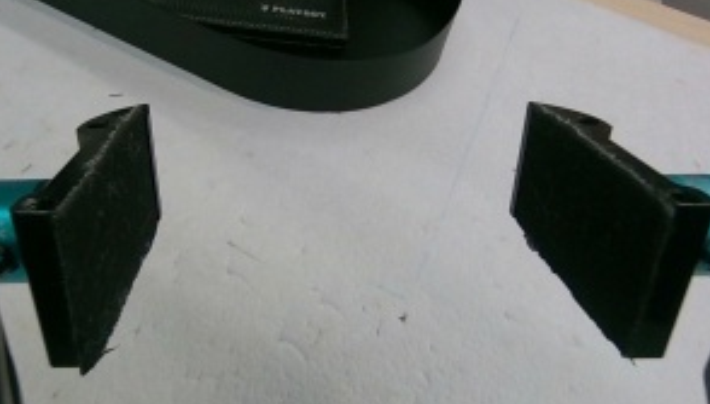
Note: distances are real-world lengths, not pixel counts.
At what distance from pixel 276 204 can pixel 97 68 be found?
0.108 m

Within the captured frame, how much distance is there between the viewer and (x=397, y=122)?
24.2 centimetres

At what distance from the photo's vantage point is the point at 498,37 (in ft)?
0.991

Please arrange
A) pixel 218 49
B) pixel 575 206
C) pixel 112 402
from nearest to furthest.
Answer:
pixel 575 206, pixel 112 402, pixel 218 49

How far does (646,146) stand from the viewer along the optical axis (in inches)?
10.53

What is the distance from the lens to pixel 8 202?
76 mm

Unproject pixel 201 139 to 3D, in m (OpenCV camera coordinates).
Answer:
(-0.064, -0.026, 0.211)

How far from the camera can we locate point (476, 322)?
0.191 metres

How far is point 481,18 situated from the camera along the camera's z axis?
31.1 centimetres

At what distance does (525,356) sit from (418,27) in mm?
176

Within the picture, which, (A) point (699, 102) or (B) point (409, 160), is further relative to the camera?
(A) point (699, 102)

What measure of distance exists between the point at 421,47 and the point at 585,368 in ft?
0.456

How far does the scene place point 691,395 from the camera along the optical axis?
192 mm

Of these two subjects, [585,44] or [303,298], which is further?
[585,44]

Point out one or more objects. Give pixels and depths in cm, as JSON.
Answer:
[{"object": "tray", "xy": [315, 78], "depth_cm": 22.0}]

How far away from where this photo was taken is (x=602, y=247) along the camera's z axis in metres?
0.092

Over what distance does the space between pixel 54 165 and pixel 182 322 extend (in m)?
0.082

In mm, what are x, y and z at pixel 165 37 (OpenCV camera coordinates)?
(-85, -74, 223)
